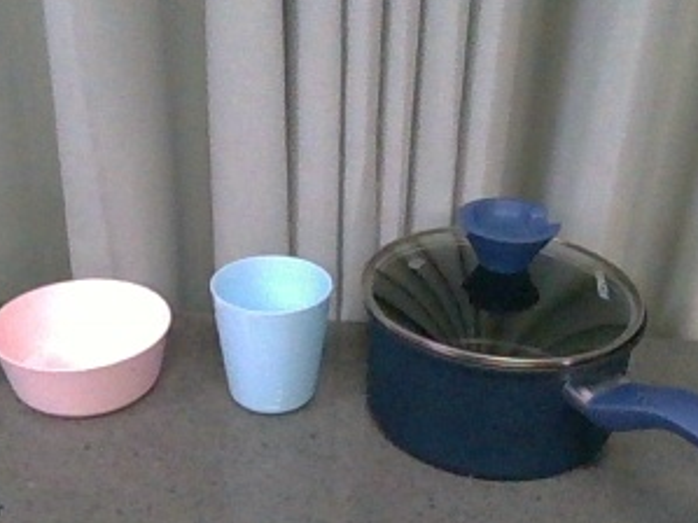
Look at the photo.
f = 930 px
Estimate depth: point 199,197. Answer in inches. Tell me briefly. The depth of point 199,197 is 27.1 in.
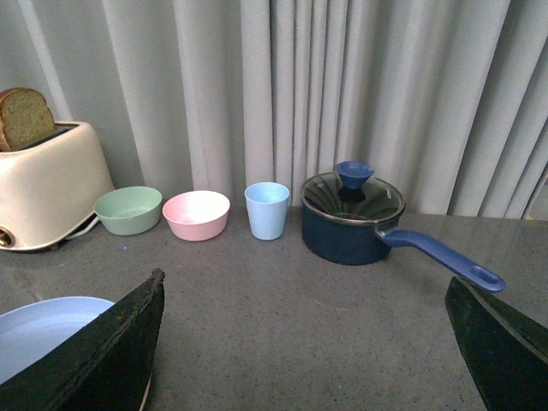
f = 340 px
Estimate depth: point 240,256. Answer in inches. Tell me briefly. The depth of point 240,256 is 22.0 in.
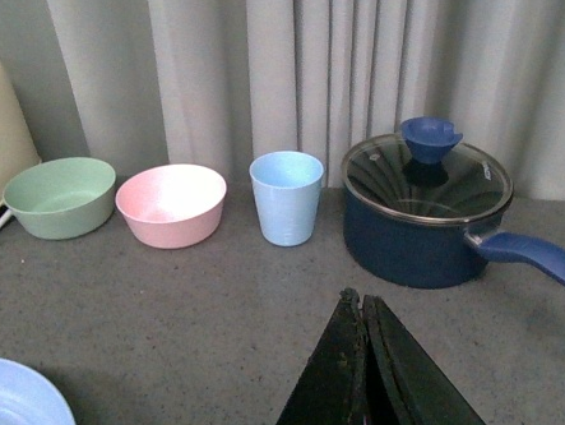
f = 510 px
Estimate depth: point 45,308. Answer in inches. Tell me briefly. The depth of point 45,308 is 18.9 in.
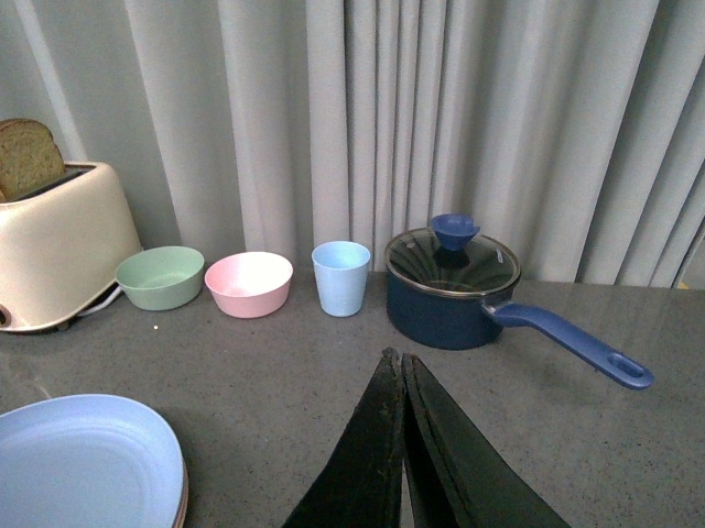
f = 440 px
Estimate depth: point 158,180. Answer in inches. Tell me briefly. The depth of point 158,180 is 26.6 in.
